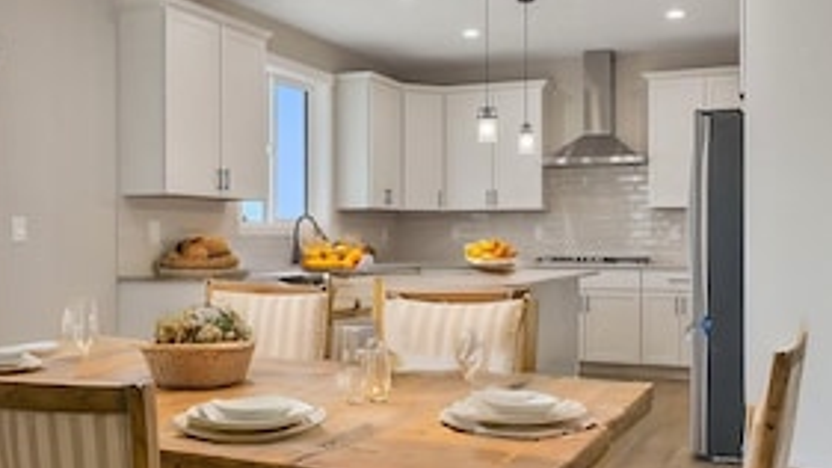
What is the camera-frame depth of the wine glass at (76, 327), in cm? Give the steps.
Edges: (79, 298), (79, 357)
Real size across the line of sight ≈ 16.4 cm
Size in the image = 357 − 298 = 59 px
Focal length ≈ 890 px
Depth = focal length × real size / size in the image = 890 × 16.4 / 59 = 247.4 cm
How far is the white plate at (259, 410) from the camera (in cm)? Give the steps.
Edges: (190, 412), (314, 412)
Real size across the line of sight ≈ 23.1 cm
Size in the image = 314 − 190 = 124 px
Depth = focal length × real size / size in the image = 890 × 23.1 / 124 = 165.8 cm
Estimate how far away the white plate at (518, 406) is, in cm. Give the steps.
Edges: (465, 406), (574, 409)
Real size across the line of sight ≈ 21.1 cm
Size in the image = √((574 − 465)² + (409 − 406)²) = 109 px
Depth = focal length × real size / size in the image = 890 × 21.1 / 109 = 172.3 cm
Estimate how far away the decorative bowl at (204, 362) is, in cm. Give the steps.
Edges: (144, 359), (253, 356)
Real size across the line of sight ≈ 25.5 cm
Size in the image = √((253 − 144)² + (359 − 356)²) = 109 px
Depth = focal length × real size / size in the image = 890 × 25.5 / 109 = 208.2 cm
